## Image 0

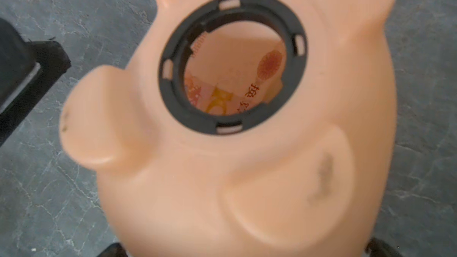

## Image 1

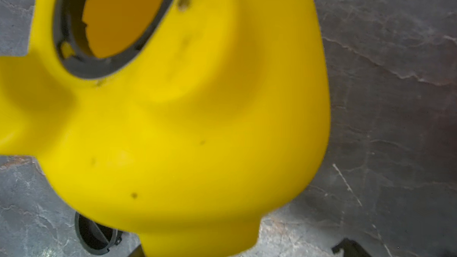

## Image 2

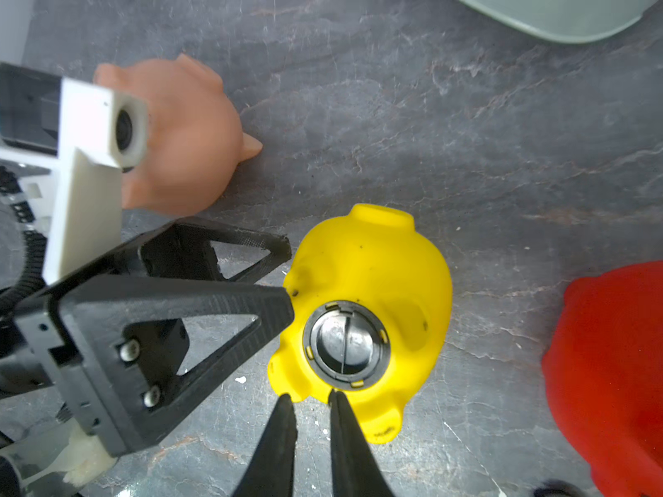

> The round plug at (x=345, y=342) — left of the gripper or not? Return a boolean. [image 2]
false
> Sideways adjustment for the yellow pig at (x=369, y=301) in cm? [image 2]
right 2.8 centimetres
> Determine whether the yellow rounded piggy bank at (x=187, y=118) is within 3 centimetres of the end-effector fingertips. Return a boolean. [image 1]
false
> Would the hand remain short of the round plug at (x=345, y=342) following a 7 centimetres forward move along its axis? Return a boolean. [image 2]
false
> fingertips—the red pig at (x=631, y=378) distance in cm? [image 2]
13.8 centimetres
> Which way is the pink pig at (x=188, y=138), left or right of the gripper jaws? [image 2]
left
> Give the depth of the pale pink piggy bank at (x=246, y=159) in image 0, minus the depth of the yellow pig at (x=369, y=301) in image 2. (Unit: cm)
-7.6 centimetres
